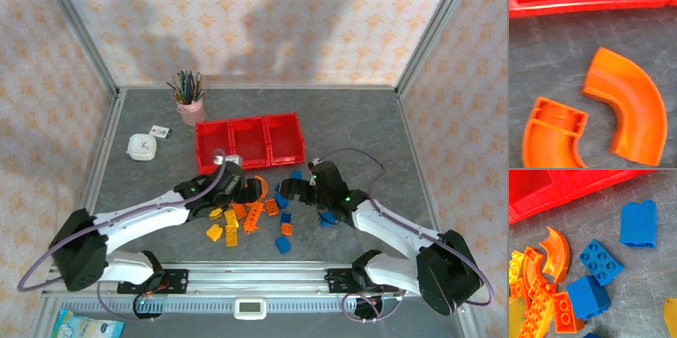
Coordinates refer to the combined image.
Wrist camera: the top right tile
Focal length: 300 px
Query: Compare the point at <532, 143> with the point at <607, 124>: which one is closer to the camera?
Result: the point at <532, 143>
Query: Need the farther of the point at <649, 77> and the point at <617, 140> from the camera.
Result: the point at <649, 77>
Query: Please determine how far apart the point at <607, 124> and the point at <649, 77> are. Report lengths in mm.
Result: approximately 51 millimeters
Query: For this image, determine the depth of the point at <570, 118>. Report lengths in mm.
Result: approximately 194 millimeters
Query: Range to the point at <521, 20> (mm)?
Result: approximately 217 millimeters
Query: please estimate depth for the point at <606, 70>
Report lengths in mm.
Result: approximately 209 millimeters
